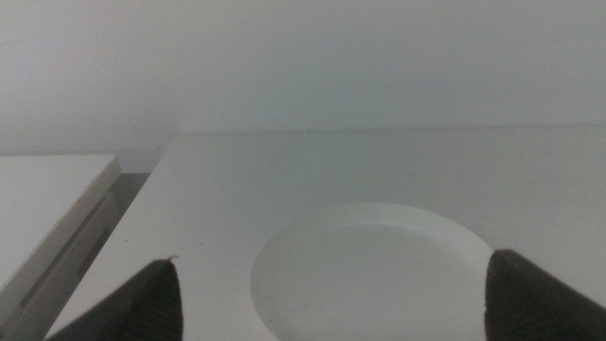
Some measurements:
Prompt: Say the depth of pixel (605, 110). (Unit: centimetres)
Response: roughly 61.3cm

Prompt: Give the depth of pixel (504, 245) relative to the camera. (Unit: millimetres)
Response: roughly 408mm

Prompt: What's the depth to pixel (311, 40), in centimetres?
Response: roughly 58.9cm

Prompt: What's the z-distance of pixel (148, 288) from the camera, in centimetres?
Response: roughly 10.1cm

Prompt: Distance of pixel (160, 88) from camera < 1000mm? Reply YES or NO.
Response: YES

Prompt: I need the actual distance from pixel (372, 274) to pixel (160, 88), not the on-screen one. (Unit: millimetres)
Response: roughly 381mm

